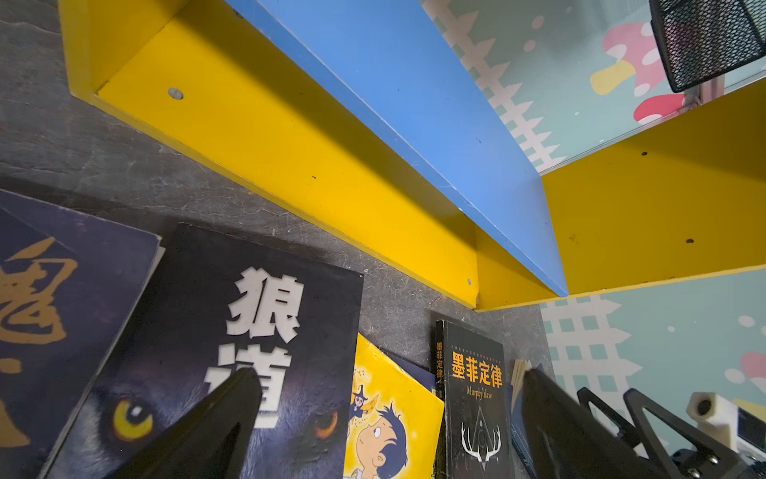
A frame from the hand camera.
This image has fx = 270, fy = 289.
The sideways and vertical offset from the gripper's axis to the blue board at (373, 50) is 0.7cm left and 10.9cm up.
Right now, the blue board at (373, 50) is 19.1cm from the gripper tips.
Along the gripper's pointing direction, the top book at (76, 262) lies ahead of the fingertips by 5.7cm.
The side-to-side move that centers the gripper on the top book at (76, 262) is 15.9cm left.
